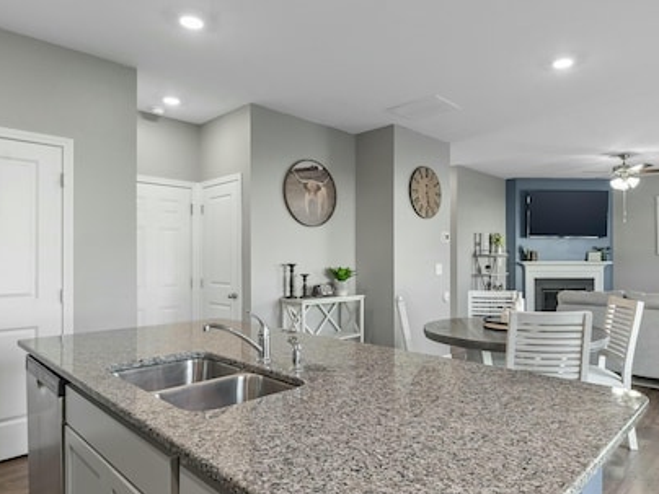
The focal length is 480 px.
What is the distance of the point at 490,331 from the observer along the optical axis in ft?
9.65

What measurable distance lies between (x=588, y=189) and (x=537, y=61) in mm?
5273

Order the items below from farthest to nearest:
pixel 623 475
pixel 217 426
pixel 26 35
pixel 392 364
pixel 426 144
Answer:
pixel 426 144
pixel 26 35
pixel 623 475
pixel 392 364
pixel 217 426

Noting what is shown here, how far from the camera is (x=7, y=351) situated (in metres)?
3.08

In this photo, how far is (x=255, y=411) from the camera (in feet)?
3.88

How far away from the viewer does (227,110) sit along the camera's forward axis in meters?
4.45

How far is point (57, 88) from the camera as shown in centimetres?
329

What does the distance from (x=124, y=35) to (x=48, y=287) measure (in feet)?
5.41

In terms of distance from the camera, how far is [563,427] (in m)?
1.01

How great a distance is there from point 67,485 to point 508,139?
16.6ft

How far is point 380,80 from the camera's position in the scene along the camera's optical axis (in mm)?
3664

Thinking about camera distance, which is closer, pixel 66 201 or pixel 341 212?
pixel 66 201

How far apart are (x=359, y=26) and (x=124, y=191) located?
1980 mm

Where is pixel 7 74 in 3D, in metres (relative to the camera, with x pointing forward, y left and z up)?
(3.12, 1.92, 1.03)

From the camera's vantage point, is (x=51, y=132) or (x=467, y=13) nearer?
(x=467, y=13)

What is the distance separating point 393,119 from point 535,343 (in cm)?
288

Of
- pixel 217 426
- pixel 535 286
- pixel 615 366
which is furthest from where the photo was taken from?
pixel 535 286

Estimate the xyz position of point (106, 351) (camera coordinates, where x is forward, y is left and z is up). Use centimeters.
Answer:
(196, 87, -42)

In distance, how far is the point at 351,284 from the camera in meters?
4.93

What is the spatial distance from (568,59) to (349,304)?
2910 millimetres

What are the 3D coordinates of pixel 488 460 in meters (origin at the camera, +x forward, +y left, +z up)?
(0.85, -0.30, -0.40)

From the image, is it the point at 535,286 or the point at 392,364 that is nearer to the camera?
the point at 392,364

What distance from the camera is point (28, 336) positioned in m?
3.12
